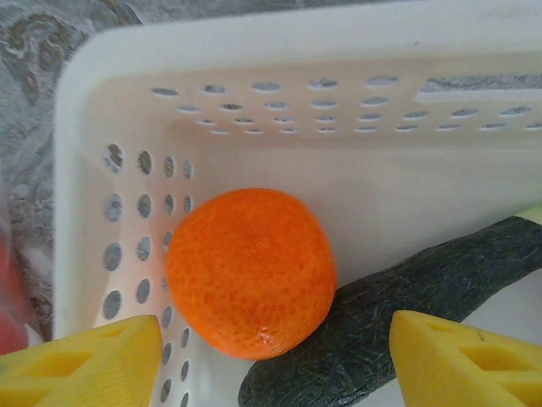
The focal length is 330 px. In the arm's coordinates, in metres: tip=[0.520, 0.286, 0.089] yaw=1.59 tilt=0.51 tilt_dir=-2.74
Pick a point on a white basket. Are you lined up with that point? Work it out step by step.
White basket: at (395, 182)
Going straight down, the gripper lands at: (284, 314)
Gap right in the image ≈ 0.042 m
Gap up in the image ≈ 0.045 m
Image right, in the arm's axes = (cos(yaw), sin(yaw)) = (cos(1.59), sin(1.59)) = (-0.019, 1.000)
Image up, in the arm's axes = (-sin(yaw), cos(yaw)) = (-1.000, -0.019)
Move = gap right × image right + gap up × image up = 0.042 × (-0.019, 1.000) + 0.045 × (-1.000, -0.019) = (-0.046, 0.041) m
Goal = tip + move = (0.520, 0.286) + (-0.046, 0.041) = (0.474, 0.327) m
Distance to move = √((-0.046)² + 0.041²) = 0.062 m
Lined up (within 0.02 m)? 0.062 ≥ 0.02, so no
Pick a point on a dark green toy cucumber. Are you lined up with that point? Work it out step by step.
Dark green toy cucumber: at (341, 364)
Going straight down, the gripper lands at: (284, 314)
Gap right in the image ≈ 0.018 m
Gap up in the image ≈ -0.023 m
Image right, in the arm's axes = (cos(yaw), sin(yaw)) = (cos(1.59), sin(1.59)) = (-0.019, 1.000)
Image up, in the arm's axes = (-sin(yaw), cos(yaw)) = (-1.000, -0.019)
Move = gap right × image right + gap up × image up = 0.018 × (-0.019, 1.000) + (-0.023) × (-1.000, -0.019) = (0.023, 0.018) m
Goal = tip + move = (0.520, 0.286) + (0.023, 0.018) = (0.543, 0.304) m
Distance to move = √(0.023² + 0.018²) = 0.029 m
Lined up (within 0.02 m)? 0.029 ≥ 0.02, so no
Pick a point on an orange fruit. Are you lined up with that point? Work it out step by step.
Orange fruit: at (251, 264)
Going straight down, the gripper lands at: (284, 314)
Gap right in the image ≈ -0.010 m
Gap up in the image ≈ 0.016 m
Image right, in the arm's axes = (cos(yaw), sin(yaw)) = (cos(1.59), sin(1.59)) = (-0.019, 1.000)
Image up, in the arm's axes = (-sin(yaw), cos(yaw)) = (-1.000, -0.019)
Move = gap right × image right + gap up × image up = -0.010 × (-0.019, 1.000) + 0.016 × (-1.000, -0.019) = (-0.016, -0.010) m
Goal = tip + move = (0.520, 0.286) + (-0.016, -0.010) = (0.504, 0.276) m
Distance to move = √((-0.016)² + (-0.010)²) = 0.019 m
Lined up (within 0.02 m)? 0.019 < 0.02, so yes
